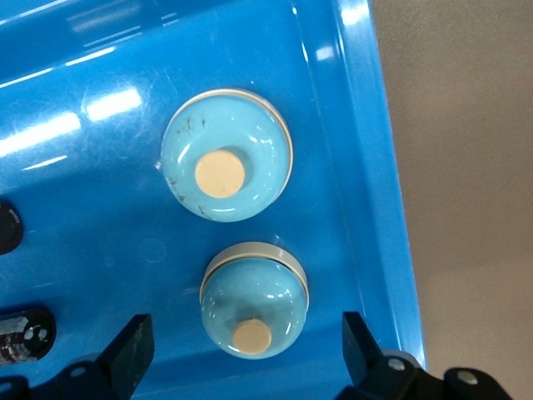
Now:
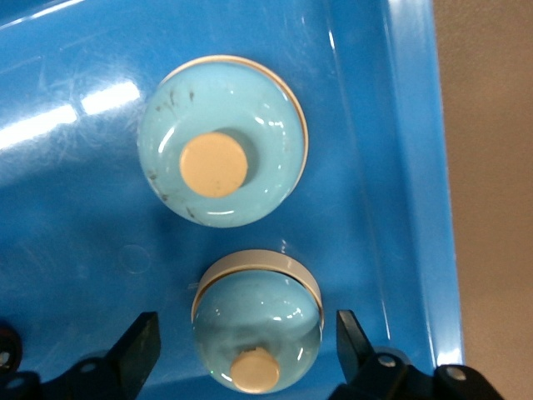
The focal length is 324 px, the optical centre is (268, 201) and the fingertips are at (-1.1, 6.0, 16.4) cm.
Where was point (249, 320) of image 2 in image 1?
[247, 298]
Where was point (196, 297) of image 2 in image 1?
[203, 280]
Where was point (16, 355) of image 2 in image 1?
[51, 333]
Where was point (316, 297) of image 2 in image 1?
[301, 279]
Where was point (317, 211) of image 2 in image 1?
[303, 209]
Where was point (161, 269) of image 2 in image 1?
[175, 258]
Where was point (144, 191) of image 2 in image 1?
[161, 193]
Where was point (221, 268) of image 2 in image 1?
[225, 256]
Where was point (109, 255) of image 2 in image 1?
[131, 247]
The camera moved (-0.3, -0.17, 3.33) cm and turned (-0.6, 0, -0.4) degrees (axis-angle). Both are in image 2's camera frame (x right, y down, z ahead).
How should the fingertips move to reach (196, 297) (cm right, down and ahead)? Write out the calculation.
Match in image 1: (203, 280)
Lens distortion: small
With the camera's turn undone = (203, 280) rotated by (0.6, 0, 0.4) degrees = (203, 276)
Parallax in y = 276 - 297 = -21 px
Pixels from centre = 276 - 201 = 75 px
Depth = (focal length * move down - pixels from centre * move ahead) / parallax = (324 * (-0.17) - 75 * 3.33) / (-21) = (-55.08 - 249.75) / (-21) = -304.83 / (-21) = 14.5 cm
Right of the camera = (x - centre x) * depth / focal length = (196 - 268) * 14.5 / 324 = -3.2 cm
Down from the camera = (y - centre y) * depth / focal length = (297 - 201) * 14.5 / 324 = 4.3 cm
From the fingertips = (right, down, depth) - fingertips = (-3.2, 4.3, 14.5) - (-1.1, 6.0, 16.4) = (-2.1, -1.7, -1.9) cm
If I closed now, would that point be between the fingertips? no
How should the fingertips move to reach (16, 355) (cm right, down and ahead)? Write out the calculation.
Match in image 1: (51, 333)
Lens distortion: small
With the camera's turn undone = (51, 333) rotated by (0.6, 0, 0.4) degrees = (51, 328)
Parallax in x = 51 - 16 = 35 px
Pixels from centre = 51 - 268 = -217 px
Depth = (focal length * move right - pixels from centre * move ahead) / parallax = (324 * (-0.3) - (-217) * 3.33) / 35 = (-97.2 - (-722.61)) / 35 = 625.41 / 35 = 17.9 cm
Right of the camera ≈ -14.1 cm
Down from the camera ≈ 8.6 cm
From the fingertips = (right, down, depth) - fingertips = (-14.1, 8.6, 17.9) - (-1.1, 6.0, 16.4) = (-13.0, 2.6, 1.5) cm
If I closed now, would that point be between the fingertips? no
